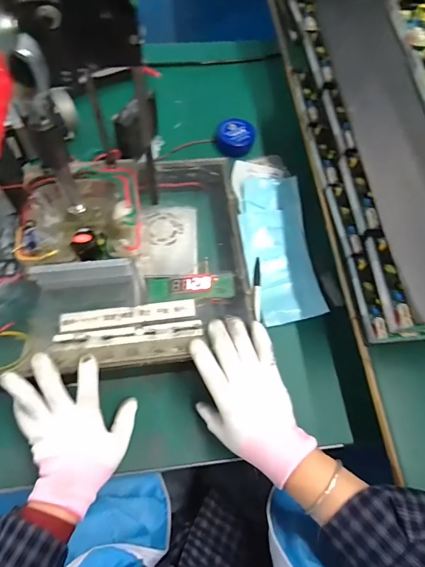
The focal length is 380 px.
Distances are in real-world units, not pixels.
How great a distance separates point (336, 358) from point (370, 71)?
37.8 centimetres

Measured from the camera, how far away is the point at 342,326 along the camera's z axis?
1.749ft

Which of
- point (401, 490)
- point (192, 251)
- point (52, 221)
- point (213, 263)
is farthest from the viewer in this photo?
point (213, 263)

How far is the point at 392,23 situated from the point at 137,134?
385mm

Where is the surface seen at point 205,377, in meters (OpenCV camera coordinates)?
(-0.008, 0.107, 0.428)

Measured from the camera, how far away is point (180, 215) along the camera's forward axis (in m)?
0.535

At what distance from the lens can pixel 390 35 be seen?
1.655ft

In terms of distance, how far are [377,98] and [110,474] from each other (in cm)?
54.4

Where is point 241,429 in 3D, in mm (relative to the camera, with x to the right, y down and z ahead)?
(31, 157, 404)

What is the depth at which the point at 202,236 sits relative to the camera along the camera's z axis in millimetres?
581

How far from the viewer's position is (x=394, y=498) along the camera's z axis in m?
0.348

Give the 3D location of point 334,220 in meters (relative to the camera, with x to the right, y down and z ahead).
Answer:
(0.170, -0.088, 0.526)

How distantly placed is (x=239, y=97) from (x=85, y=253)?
0.476 m

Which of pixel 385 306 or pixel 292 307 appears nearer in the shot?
pixel 385 306

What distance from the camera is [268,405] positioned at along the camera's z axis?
423 millimetres

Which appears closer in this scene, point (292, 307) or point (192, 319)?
point (192, 319)

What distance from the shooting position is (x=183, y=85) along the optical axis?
28.25 inches

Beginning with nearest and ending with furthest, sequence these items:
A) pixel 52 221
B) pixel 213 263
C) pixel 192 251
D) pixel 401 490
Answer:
pixel 401 490
pixel 52 221
pixel 192 251
pixel 213 263

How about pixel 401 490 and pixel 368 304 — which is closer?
pixel 401 490

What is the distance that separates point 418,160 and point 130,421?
455 mm

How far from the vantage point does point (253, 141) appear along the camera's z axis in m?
0.664

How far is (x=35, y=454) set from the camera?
425mm

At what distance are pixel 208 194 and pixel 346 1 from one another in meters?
0.325
